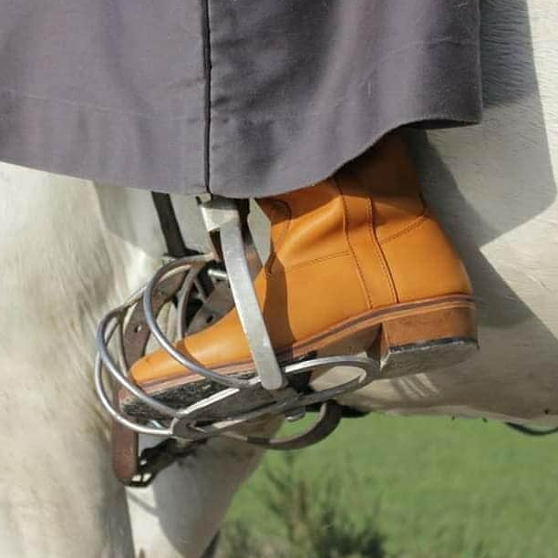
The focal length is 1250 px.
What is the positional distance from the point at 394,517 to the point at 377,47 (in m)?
6.29

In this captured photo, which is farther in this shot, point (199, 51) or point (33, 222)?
point (33, 222)

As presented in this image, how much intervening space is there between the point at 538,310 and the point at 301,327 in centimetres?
30

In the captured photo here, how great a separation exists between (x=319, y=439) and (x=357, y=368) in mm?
358

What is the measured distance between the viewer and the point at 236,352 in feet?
5.19

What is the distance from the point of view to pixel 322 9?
4.96 feet

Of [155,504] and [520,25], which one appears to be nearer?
[520,25]

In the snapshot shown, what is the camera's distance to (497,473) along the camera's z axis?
30.5 ft

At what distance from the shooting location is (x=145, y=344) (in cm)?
182

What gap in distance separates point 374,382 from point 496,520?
593cm

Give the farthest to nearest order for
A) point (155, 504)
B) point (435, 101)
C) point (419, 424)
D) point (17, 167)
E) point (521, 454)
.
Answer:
point (419, 424) > point (521, 454) > point (155, 504) > point (17, 167) > point (435, 101)

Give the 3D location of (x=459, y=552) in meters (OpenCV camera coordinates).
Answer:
(0.78, 1.18, 5.44)

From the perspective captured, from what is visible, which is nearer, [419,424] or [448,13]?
[448,13]

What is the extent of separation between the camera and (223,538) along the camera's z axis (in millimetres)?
5426

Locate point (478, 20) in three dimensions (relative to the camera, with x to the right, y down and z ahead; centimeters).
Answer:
(23, -30, 143)

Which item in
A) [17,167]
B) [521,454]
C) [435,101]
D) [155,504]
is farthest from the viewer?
[521,454]

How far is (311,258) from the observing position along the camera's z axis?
1.55 meters

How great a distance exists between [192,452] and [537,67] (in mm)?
1116

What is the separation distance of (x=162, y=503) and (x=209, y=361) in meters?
1.11

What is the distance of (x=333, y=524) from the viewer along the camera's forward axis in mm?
5027

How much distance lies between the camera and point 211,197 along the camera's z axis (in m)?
1.58

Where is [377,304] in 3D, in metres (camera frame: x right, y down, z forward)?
(0.12, 0.03, 1.54)

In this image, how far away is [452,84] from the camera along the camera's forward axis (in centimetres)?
141
